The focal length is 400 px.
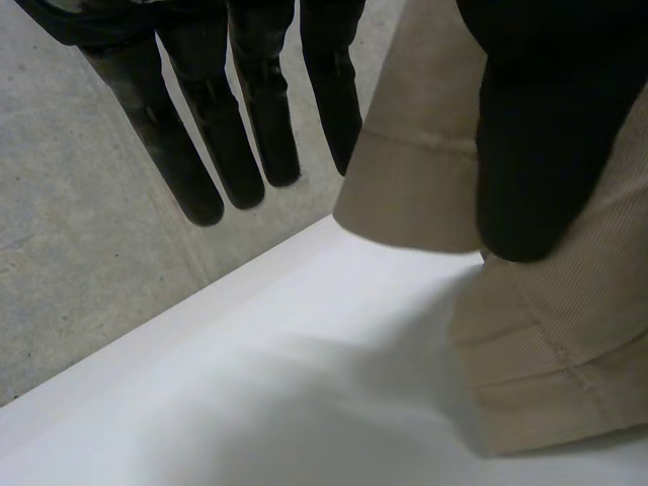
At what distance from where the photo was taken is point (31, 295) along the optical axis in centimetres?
41.8

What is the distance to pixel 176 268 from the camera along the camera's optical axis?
51.0 centimetres

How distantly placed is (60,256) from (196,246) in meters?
0.15

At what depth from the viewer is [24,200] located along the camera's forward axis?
16.50 inches

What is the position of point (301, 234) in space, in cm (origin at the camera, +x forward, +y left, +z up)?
(60.1, 3.6, 1.8)

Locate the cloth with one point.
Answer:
(566, 335)

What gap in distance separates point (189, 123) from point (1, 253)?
0.856ft

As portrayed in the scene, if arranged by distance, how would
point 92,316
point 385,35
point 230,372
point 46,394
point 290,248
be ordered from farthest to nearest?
1. point 385,35
2. point 290,248
3. point 92,316
4. point 46,394
5. point 230,372

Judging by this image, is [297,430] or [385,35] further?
[385,35]

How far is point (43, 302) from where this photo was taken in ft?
1.39

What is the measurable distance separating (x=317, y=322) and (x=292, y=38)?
527 mm

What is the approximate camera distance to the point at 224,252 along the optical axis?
550mm

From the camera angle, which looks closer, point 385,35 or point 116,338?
point 116,338

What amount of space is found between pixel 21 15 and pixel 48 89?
0.258ft

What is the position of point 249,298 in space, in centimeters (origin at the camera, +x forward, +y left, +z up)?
(39.6, 7.5, -5.2)

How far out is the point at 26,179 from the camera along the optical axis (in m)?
0.42

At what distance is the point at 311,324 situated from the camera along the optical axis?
10.93 inches

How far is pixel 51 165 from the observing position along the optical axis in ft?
1.43
